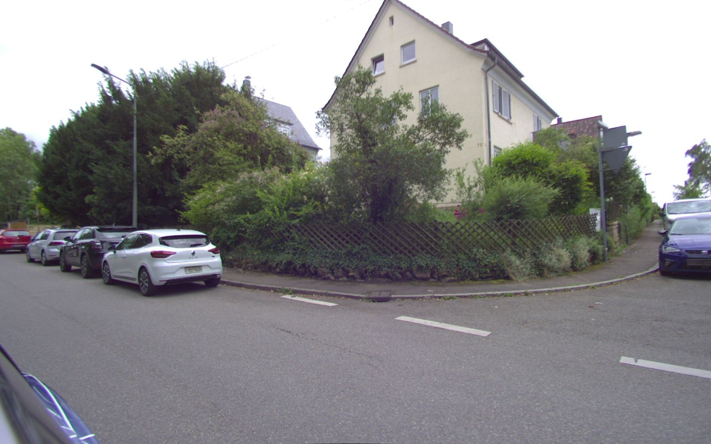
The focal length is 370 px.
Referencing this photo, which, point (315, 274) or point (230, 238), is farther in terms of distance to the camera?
point (230, 238)

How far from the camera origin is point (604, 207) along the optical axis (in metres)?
13.6

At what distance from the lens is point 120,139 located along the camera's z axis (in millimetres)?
18630

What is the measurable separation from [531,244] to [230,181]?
9.82m

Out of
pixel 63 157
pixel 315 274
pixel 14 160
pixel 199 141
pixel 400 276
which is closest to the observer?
pixel 400 276

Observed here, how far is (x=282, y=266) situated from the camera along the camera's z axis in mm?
9958

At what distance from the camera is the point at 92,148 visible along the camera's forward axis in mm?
17726

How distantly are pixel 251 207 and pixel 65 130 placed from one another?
14860 millimetres

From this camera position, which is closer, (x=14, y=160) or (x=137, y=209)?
(x=137, y=209)

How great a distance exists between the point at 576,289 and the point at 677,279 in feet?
8.66

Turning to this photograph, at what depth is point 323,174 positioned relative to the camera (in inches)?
402

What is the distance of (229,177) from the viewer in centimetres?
1442

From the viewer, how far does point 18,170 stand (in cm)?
3768

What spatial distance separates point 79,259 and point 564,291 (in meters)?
13.3

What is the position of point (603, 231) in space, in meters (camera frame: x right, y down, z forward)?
(7.90, 0.33, 11.53)

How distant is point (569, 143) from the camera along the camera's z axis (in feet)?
47.5

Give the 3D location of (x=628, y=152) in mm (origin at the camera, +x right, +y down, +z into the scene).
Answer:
(8102, -1933, 10755)

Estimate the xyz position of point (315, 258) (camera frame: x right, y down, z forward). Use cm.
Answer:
(-89, 94, 950)

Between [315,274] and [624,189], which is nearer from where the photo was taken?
[315,274]

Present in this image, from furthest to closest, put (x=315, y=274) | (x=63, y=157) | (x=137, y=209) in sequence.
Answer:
(x=63, y=157) > (x=137, y=209) > (x=315, y=274)

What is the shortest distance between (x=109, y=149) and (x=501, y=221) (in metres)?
18.9

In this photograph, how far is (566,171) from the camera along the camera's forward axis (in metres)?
11.8

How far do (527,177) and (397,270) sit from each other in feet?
21.8
